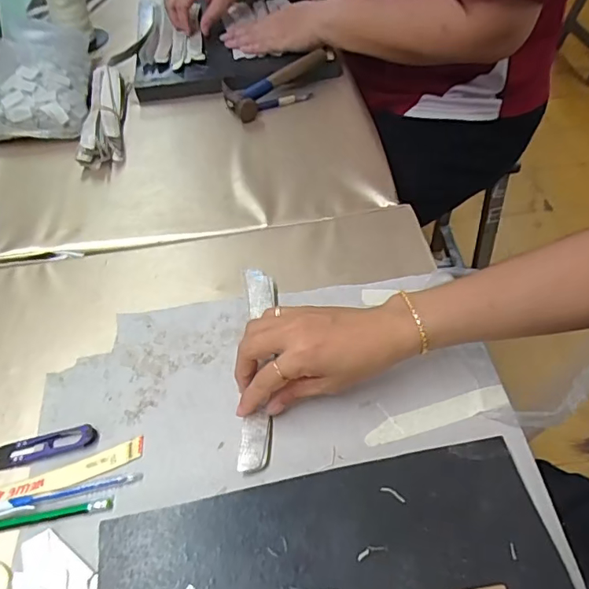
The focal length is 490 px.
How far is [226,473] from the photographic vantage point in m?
0.382

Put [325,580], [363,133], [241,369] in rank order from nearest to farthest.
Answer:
1. [325,580]
2. [241,369]
3. [363,133]

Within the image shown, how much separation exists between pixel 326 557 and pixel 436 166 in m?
0.623

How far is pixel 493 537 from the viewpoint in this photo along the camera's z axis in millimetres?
331

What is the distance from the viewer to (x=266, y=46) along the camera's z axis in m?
0.754

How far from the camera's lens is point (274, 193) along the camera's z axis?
59.6cm

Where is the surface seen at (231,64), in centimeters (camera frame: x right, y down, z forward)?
(-9.3, -33.4, 74.2)

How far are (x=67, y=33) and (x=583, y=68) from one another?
201.8 cm

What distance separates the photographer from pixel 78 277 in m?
0.519

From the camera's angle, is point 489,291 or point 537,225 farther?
point 537,225

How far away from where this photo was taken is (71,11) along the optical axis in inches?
31.55

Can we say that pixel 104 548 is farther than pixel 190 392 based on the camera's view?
No

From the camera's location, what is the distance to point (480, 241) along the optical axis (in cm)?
109.4

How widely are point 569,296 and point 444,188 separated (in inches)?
18.19

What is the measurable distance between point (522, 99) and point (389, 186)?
0.360m

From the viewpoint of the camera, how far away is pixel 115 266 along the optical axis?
0.528 meters

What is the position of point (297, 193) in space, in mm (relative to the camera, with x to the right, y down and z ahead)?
(3, -117, 588)

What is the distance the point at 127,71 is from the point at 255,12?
10.27 inches

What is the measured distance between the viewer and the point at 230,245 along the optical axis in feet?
1.794

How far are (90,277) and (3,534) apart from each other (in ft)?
0.851

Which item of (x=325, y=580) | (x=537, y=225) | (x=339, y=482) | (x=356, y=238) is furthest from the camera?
(x=537, y=225)

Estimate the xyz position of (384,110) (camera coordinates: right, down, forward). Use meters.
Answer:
(0.146, -0.298, 0.837)

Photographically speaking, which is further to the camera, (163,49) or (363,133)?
(163,49)
